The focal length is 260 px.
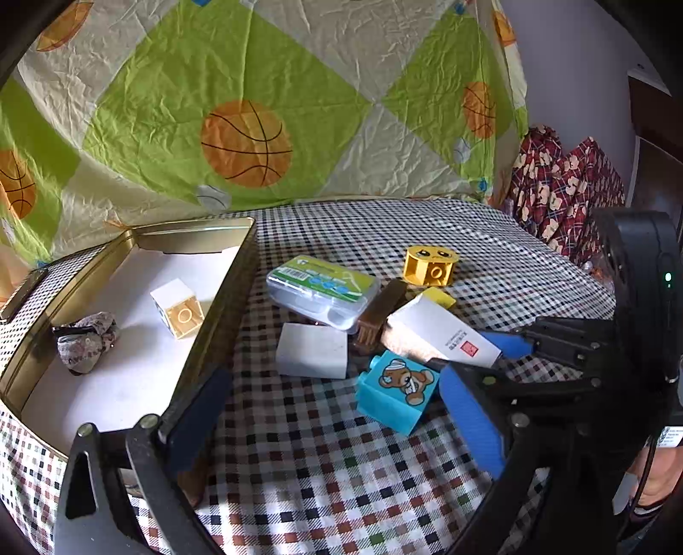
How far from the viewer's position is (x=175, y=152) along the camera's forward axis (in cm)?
31.7

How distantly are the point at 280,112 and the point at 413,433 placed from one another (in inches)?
17.87

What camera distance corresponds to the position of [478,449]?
0.067 metres

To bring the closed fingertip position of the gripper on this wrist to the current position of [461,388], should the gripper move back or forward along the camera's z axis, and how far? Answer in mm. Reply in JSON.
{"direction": "back", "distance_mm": 40}

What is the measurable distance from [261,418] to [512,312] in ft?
0.865

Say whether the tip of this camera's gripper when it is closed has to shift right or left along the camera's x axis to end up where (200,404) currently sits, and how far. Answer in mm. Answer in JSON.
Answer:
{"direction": "left", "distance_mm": 48}

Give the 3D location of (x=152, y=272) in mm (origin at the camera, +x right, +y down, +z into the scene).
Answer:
(-219, -24, 259)

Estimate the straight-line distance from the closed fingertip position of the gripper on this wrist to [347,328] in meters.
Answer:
0.048

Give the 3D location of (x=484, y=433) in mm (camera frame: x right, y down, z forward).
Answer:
(50, 47, 67)

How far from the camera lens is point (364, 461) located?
0.404 ft

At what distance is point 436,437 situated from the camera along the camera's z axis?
13.4cm

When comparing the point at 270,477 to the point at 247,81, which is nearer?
the point at 270,477

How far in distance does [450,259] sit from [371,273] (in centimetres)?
9.1

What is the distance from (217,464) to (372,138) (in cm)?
52.1

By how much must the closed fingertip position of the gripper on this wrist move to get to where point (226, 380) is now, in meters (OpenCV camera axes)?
(-0.047, 0.004, -0.028)

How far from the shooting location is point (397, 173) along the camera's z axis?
0.490 m

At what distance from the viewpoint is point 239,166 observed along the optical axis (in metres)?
0.376

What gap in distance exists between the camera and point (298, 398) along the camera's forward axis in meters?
0.158

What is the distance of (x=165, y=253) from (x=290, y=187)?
9.72 inches

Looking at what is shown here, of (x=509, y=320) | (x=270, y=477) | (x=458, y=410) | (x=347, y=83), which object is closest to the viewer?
(x=458, y=410)

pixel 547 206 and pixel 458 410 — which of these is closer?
pixel 458 410

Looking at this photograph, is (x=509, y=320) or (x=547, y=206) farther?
(x=547, y=206)

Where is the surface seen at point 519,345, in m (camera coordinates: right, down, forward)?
(0.124, 0.035, 0.139)

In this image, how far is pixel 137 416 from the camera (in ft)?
0.395

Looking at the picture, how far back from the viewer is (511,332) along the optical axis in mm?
146

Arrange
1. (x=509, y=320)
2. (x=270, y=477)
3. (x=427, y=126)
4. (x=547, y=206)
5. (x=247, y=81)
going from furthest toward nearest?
(x=547, y=206), (x=427, y=126), (x=247, y=81), (x=509, y=320), (x=270, y=477)

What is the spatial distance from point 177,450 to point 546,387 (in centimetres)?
15.1
